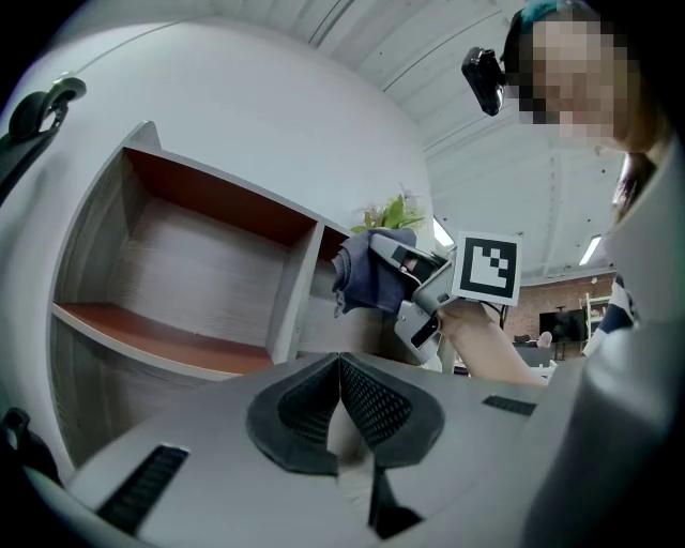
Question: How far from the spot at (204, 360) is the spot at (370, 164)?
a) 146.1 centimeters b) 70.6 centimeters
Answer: b)

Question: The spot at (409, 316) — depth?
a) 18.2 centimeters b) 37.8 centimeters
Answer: a)

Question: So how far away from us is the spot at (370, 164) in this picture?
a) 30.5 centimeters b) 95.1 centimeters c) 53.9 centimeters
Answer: c)

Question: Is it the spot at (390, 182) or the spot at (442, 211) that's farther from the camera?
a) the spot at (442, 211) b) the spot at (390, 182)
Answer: a)

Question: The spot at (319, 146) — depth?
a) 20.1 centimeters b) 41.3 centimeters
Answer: b)

